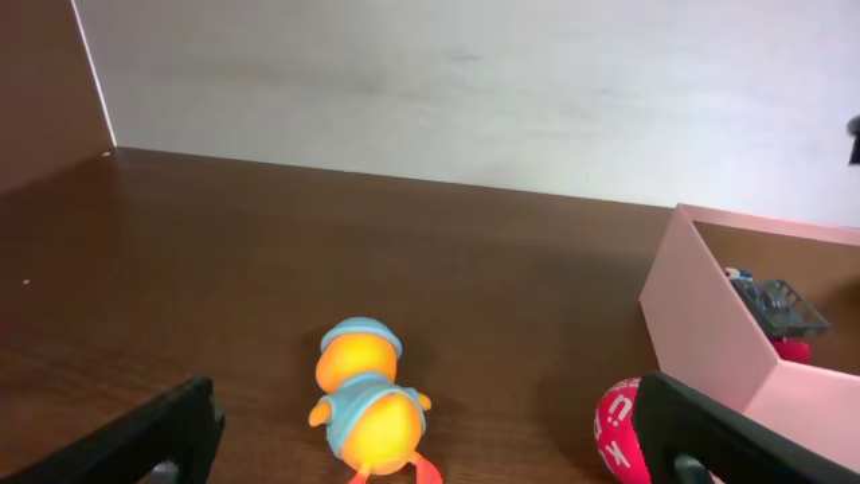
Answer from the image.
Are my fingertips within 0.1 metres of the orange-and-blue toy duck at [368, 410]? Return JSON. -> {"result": false}
